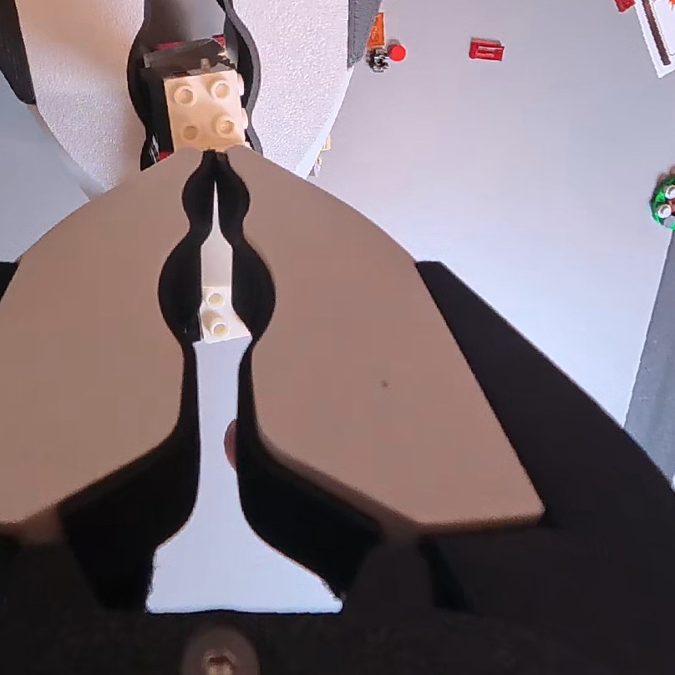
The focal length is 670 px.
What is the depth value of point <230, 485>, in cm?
41.3 cm
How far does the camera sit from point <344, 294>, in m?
0.092 m
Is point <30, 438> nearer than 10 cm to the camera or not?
yes
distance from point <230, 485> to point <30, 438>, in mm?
351 mm
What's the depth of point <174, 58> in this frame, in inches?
6.5 in
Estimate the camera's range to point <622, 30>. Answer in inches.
14.0 in
